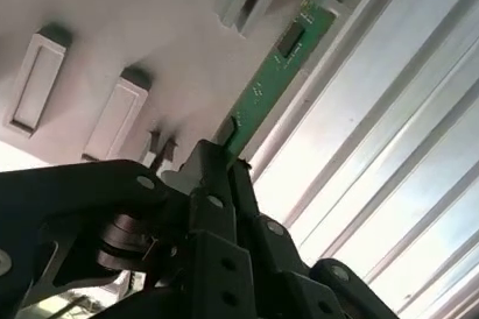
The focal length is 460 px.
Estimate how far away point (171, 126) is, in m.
0.267
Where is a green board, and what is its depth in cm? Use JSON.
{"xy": [298, 41], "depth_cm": 16.2}
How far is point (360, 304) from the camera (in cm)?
11.4
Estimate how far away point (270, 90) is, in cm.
16.7
